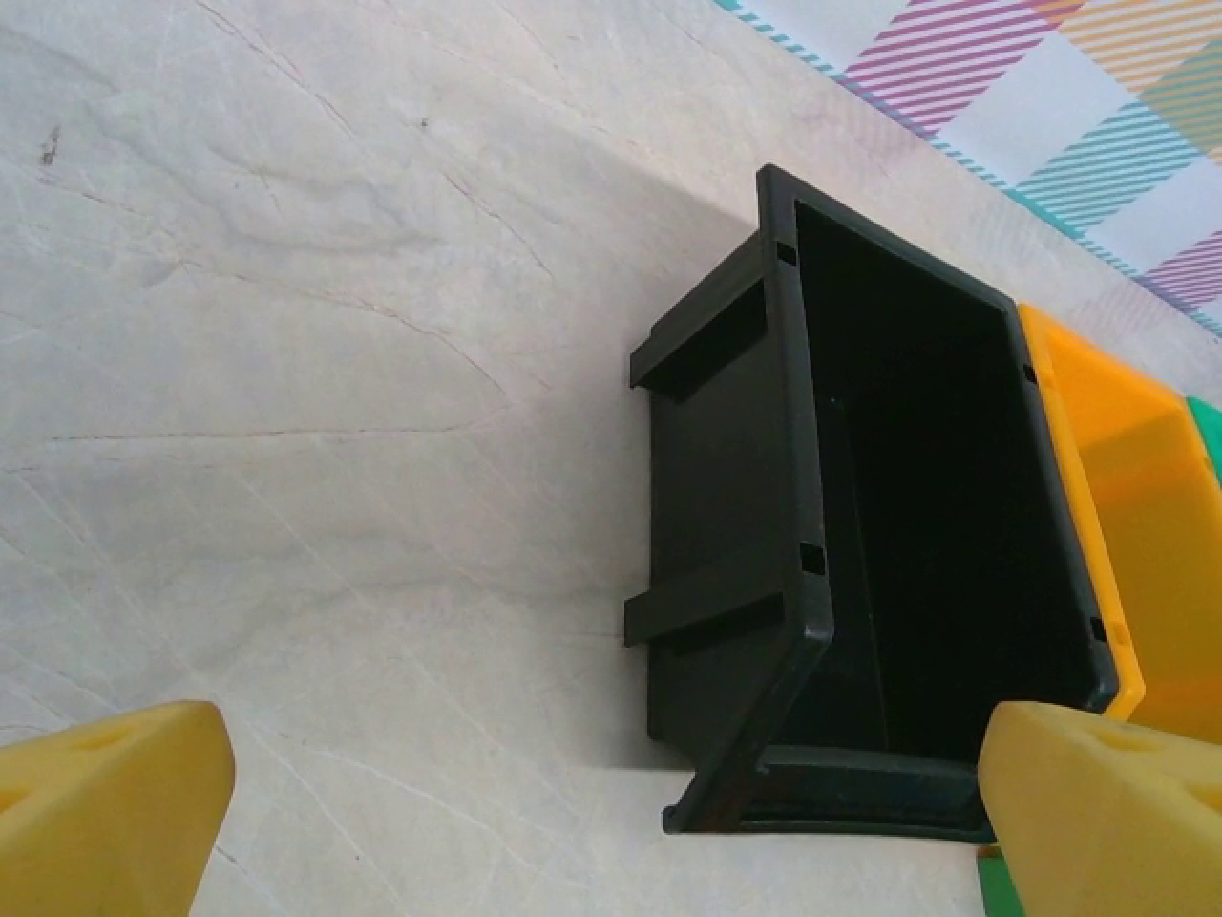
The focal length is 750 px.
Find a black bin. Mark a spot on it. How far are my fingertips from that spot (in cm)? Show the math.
Where the fingertips would meet: at (606, 744), depth ≈ 9.3 cm
Black bin: at (716, 497), depth ≈ 21.2 cm
Forward = object depth − fingertip depth = 21.2 − 9.3 = 11.9 cm
Right of the fingertips ≈ 3.2 cm
Down from the fingertips ≈ -2.5 cm
Total distance = √(forward² + right² + down²) = √(11.9² + 3.2² + (-2.5)²) = 12.6 cm
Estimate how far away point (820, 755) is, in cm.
18.8
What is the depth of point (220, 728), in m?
0.092
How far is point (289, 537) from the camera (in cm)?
18.9
